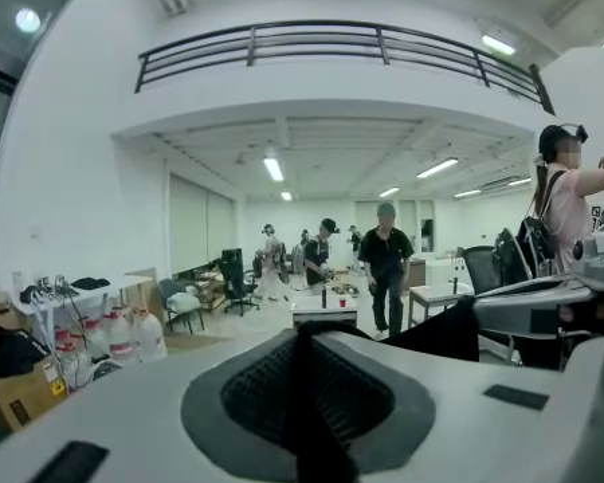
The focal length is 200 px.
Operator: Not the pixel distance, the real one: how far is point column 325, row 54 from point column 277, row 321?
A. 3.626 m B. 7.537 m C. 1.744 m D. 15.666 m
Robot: A. 3.626 m
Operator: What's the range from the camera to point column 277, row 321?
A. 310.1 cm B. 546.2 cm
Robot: A. 310.1 cm
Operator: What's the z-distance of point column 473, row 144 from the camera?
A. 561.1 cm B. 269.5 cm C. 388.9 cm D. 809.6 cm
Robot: B. 269.5 cm
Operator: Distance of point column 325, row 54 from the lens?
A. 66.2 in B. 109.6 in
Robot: A. 66.2 in
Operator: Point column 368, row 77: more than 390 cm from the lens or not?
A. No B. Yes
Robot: A. No
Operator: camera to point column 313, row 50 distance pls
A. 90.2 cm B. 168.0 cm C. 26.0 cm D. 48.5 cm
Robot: B. 168.0 cm
